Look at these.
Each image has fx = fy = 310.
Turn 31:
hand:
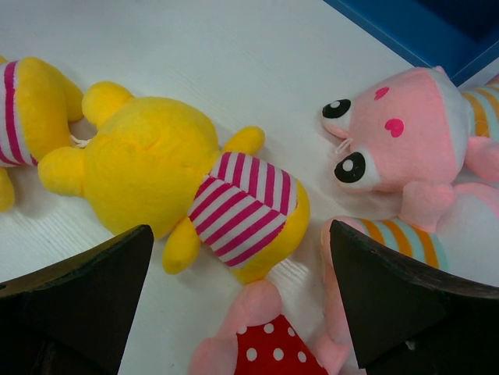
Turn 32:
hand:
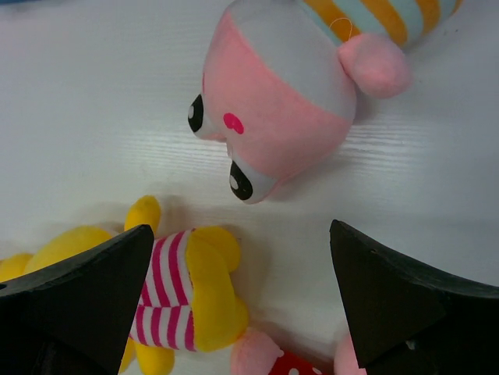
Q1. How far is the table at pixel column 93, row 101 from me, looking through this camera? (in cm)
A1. roughly 28.9 cm

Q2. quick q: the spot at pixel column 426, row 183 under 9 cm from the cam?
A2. no

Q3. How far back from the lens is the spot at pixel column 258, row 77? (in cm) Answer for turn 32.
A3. roughly 15.9 cm

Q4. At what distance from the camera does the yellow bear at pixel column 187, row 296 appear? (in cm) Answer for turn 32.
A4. roughly 18.9 cm

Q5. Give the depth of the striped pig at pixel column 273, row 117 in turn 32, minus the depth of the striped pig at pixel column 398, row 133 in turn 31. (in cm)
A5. -7.4 cm

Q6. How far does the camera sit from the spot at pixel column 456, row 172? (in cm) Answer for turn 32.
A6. roughly 21.1 cm

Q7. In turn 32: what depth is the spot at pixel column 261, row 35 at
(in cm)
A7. roughly 16.0 cm

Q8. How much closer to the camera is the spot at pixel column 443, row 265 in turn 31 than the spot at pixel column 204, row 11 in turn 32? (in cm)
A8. 3.7 cm

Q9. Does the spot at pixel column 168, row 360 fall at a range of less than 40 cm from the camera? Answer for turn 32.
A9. yes

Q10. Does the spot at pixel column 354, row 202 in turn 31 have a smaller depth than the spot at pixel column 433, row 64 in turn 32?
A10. no

